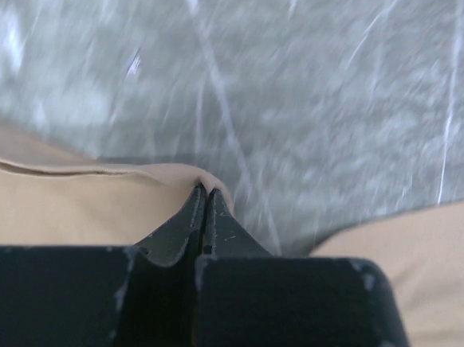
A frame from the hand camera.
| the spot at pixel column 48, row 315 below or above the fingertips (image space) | Below. |
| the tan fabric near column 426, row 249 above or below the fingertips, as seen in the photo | Below. |
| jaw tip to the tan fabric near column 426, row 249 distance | 0.197 m. |
